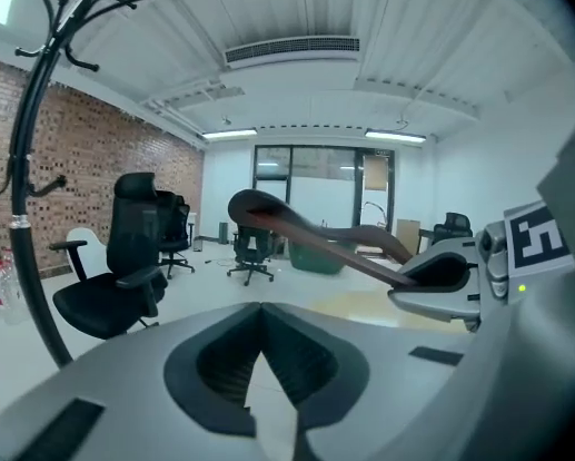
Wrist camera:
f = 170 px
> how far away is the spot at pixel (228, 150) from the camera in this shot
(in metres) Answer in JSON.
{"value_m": 6.34}
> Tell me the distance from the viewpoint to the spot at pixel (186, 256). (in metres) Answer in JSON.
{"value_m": 4.52}
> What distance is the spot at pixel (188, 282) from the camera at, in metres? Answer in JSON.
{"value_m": 3.14}
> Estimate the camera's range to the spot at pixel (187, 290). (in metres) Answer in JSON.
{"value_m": 2.83}
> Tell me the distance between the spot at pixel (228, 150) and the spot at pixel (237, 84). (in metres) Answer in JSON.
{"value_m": 4.06}
